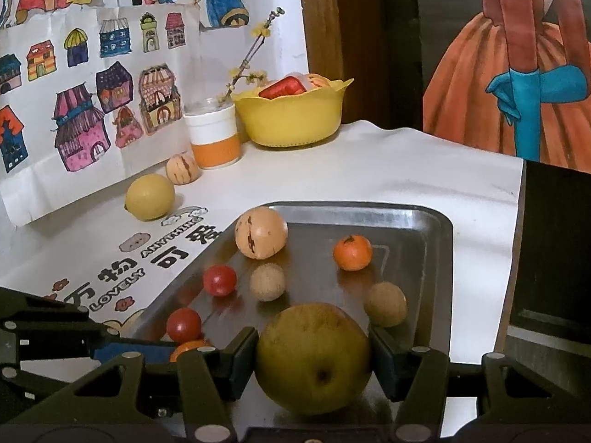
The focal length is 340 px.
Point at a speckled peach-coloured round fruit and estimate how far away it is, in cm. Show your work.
Pixel: (261, 232)
Edges: (237, 246), (283, 219)
Size in pixels = sqrt((283 - 237)^2 + (246 - 219)^2) = 53 px
Physical size ≈ 4.5 cm
Distance from the camera = focal length * physical size / size in pixels = 340 * 4.5 / 53 = 28.9 cm
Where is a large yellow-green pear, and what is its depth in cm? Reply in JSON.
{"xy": [313, 358], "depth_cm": 11.3}
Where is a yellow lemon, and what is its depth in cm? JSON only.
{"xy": [149, 196], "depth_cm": 35.9}
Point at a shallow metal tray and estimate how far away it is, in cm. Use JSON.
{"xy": [438, 257], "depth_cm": 23.9}
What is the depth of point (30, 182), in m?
0.314
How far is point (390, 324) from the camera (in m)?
0.196
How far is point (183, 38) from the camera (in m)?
0.445
